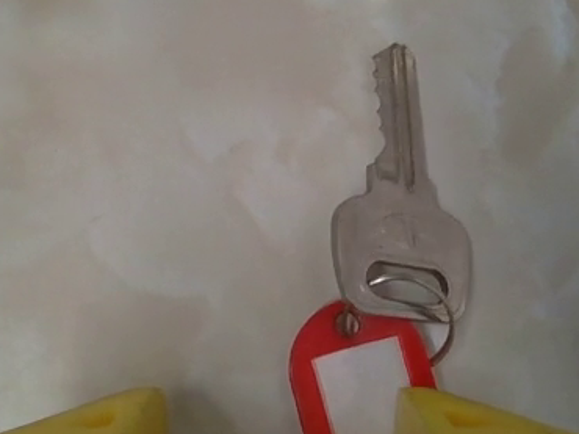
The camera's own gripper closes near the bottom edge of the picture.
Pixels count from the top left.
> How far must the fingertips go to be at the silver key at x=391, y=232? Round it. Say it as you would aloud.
Four centimetres.
